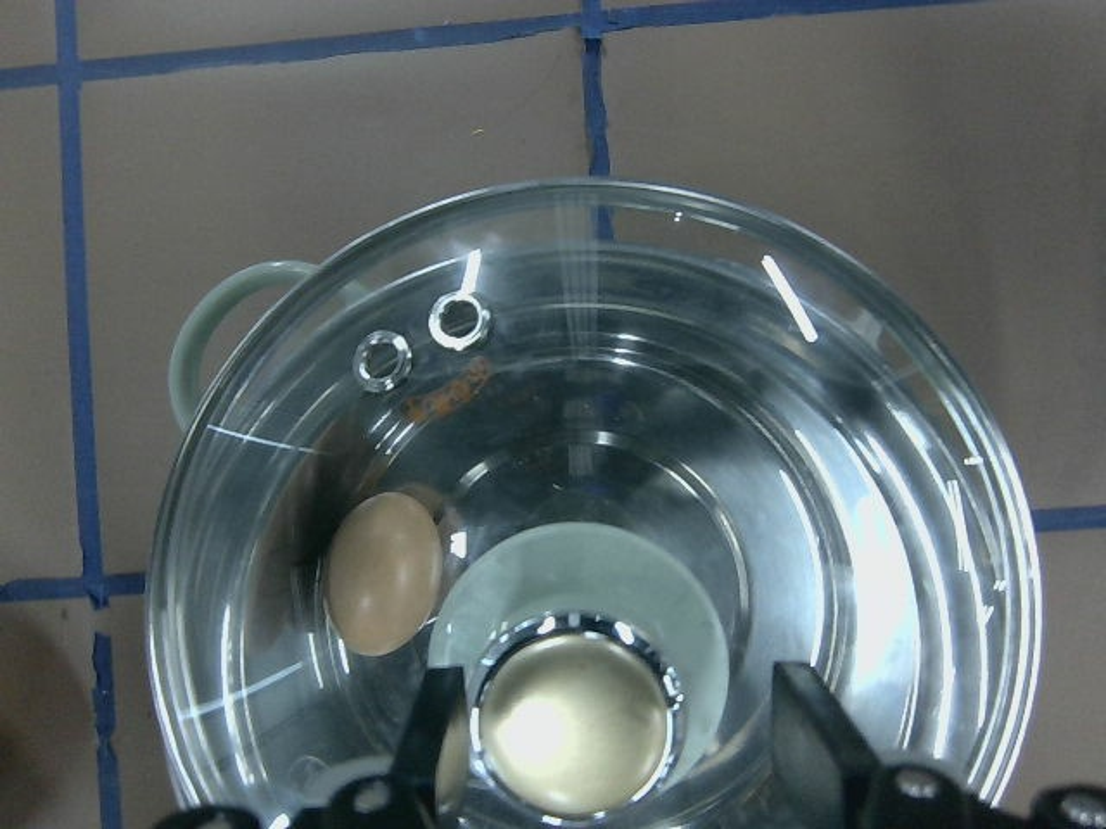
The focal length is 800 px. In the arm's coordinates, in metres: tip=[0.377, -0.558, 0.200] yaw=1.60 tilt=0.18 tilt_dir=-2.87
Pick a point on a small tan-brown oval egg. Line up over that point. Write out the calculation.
Small tan-brown oval egg: at (382, 572)
Spot straight below the gripper: (617, 709)
Error right in the picture: about -0.080 m
Error up in the picture: about 0.014 m
Picture right, in the arm's axes = (cos(yaw), sin(yaw)) = (cos(1.60), sin(1.60)) = (-0.029, 1.000)
Picture up, in the arm's axes = (-sin(yaw), cos(yaw)) = (-1.000, -0.029)
Move = error right * picture right + error up * picture up = -0.080 * (-0.029, 1.000) + 0.014 * (-1.000, -0.029) = (-0.012, -0.080) m
Target = tip + move = (0.377, -0.558) + (-0.012, -0.080) = (0.365, -0.638) m
Distance to move = sqrt((-0.012)^2 + (-0.080)^2) = 0.081 m
Lined up to begin with (within 0.02 m)? 0.081 >= 0.02, so no
